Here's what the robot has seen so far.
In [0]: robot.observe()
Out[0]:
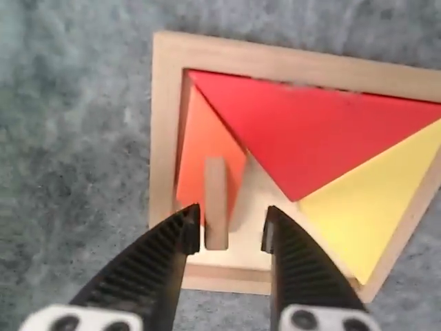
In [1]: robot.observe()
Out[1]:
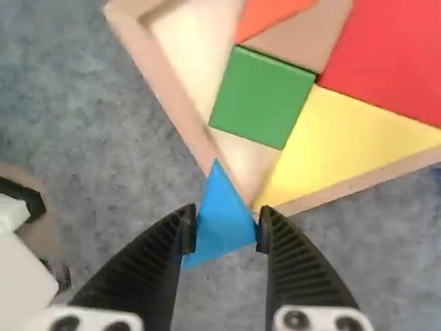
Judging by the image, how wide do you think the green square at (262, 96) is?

The green square at (262, 96) is roughly 3.5 cm across.

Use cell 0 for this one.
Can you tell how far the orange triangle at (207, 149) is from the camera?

Relative to the camera, the orange triangle at (207, 149) sits at a depth of 12.1 cm.

